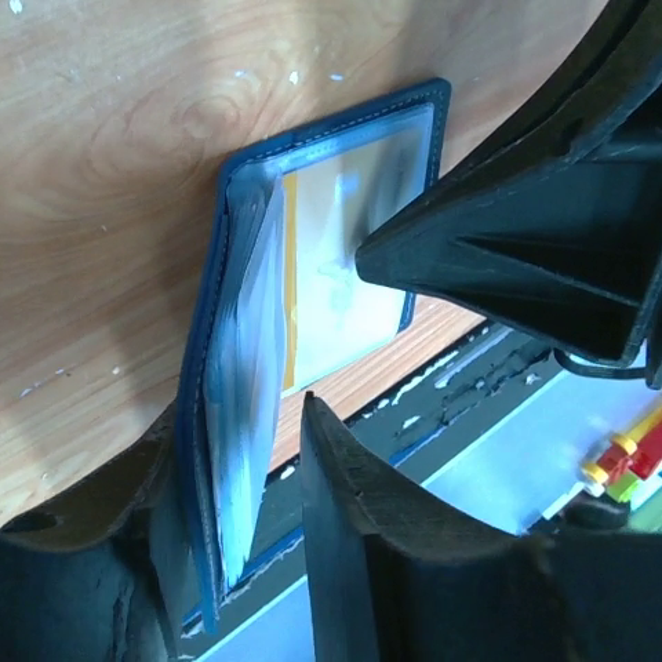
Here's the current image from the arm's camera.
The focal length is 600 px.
left or right for the card holder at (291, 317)
Answer:
Right.
Approach-axis distance from fingertips to the card holder, please. No need to be exact. Write numbers in words.
Answer:
Five centimetres.
